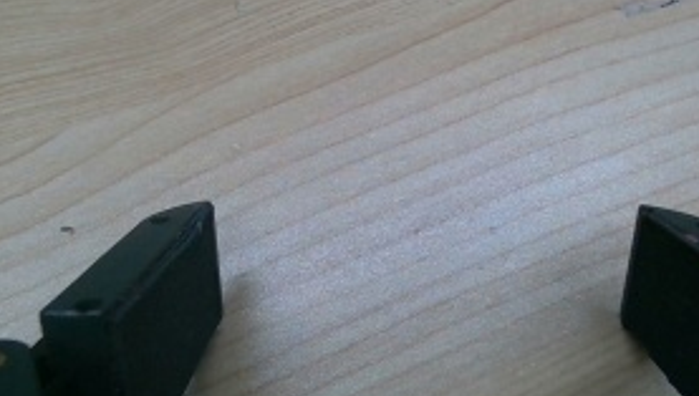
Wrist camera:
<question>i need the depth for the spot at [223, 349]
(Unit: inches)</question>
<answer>4.2</answer>
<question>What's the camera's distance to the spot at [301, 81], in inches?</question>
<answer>5.4</answer>
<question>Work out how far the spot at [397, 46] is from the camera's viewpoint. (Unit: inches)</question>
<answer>5.5</answer>
